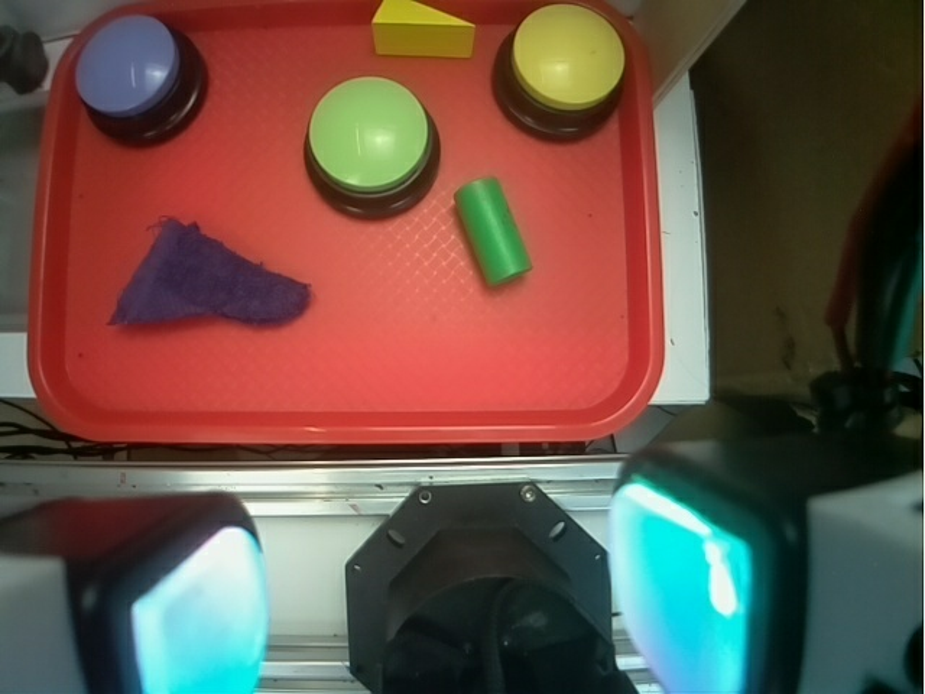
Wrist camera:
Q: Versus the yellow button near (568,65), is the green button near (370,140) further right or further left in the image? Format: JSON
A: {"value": "left"}
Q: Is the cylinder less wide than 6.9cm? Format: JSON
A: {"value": true}
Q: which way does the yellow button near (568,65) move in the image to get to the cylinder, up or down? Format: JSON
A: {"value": "down"}
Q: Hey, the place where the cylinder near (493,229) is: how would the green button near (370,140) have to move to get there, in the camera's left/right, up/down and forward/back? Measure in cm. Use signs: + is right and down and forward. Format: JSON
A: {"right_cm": 7.2, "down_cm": 5.1, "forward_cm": 0.5}
